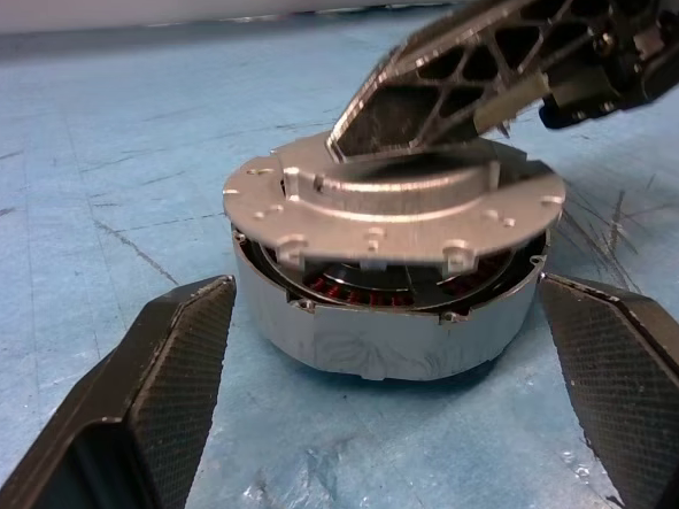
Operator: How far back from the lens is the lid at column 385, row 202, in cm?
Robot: around 10.9 cm
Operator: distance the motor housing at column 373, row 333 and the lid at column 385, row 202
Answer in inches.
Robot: around 1.3 in
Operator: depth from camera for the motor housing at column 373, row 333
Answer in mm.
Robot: around 109 mm
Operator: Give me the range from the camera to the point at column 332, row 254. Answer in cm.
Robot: around 10.3 cm
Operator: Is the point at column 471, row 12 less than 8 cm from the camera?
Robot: no
